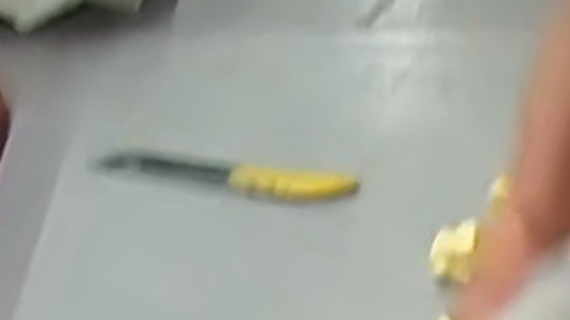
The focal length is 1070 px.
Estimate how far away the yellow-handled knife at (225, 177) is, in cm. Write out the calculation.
Edges: (93, 163), (356, 193)
Physical size across the view: about 8.0 cm
Size in the image = sqrt((356 - 93)^2 + (193 - 163)^2) = 265 px
Depth = focal length * physical size / size in the image = 1070 * 8.0 / 265 = 32.3 cm
